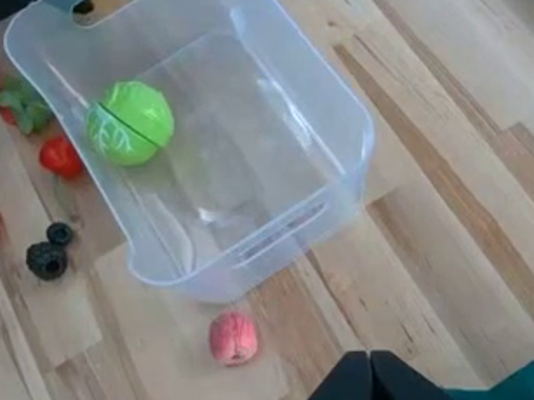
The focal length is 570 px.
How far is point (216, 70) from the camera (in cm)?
40.2
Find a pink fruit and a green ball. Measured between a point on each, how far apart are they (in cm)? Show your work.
Pink fruit: at (232, 340), depth ≈ 32.8 cm
Green ball: at (131, 119), depth ≈ 35.6 cm
Gap across the image ≈ 15.2 cm
Depth gap = 35.6 - 32.8 = 2.8 cm
Straight-line distance = sqrt(gap across the image^2 + depth gap^2) = sqrt(15.2^2 + 2.8^2) = 15.5 cm
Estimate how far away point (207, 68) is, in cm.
40.4
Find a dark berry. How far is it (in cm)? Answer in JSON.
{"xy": [51, 261], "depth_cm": 36.1}
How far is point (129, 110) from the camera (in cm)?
35.6
